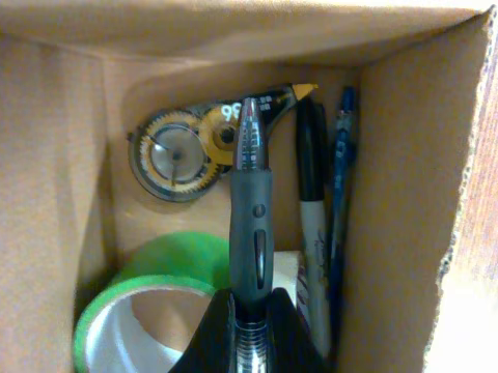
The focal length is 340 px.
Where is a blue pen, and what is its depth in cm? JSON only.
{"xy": [347, 109], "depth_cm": 16.5}
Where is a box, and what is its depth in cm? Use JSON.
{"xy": [52, 73], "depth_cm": 13.6}
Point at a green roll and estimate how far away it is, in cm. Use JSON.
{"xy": [178, 262], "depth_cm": 16.0}
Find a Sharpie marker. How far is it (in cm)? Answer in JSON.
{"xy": [308, 136], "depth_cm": 16.9}
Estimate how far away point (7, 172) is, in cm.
11.8
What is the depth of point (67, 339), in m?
0.16
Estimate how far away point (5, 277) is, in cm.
12.0
